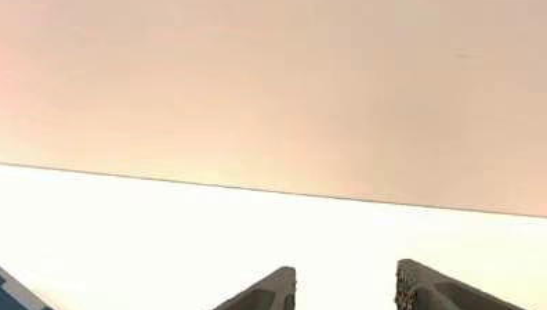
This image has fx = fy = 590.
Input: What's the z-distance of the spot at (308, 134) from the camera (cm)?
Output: 51.4 cm
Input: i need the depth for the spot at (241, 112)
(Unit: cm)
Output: 51.0 cm
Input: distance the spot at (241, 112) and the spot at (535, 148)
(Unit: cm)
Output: 25.3 cm
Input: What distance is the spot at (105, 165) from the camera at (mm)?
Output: 581 mm
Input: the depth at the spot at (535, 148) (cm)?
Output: 48.6 cm
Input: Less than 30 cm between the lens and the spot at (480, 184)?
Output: no
